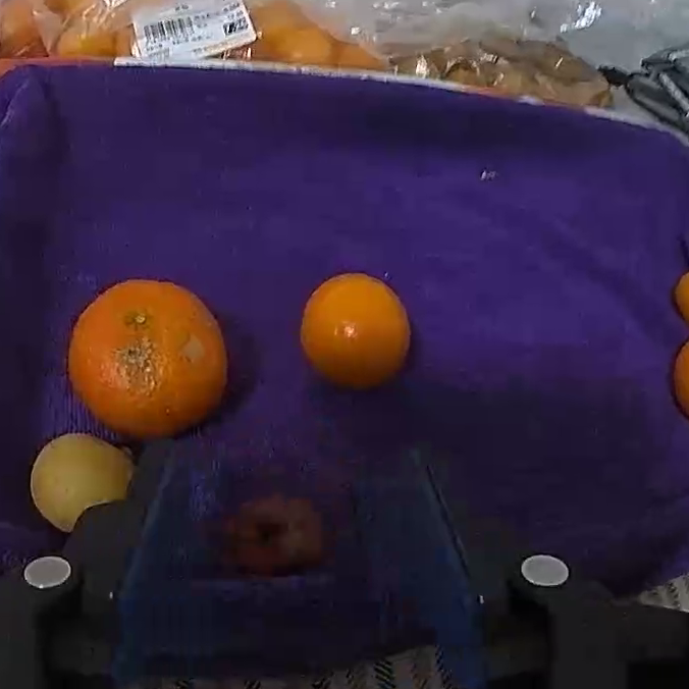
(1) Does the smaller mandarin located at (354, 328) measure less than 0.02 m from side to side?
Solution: no
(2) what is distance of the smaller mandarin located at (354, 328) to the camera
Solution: The depth of the smaller mandarin located at (354, 328) is 0.17 m.
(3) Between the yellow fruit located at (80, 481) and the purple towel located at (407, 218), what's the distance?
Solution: The distance of the yellow fruit located at (80, 481) from the purple towel located at (407, 218) is about 0.17 m.
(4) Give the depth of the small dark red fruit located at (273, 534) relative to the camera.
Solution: The small dark red fruit located at (273, 534) appears at a camera distance of 0.13 m.
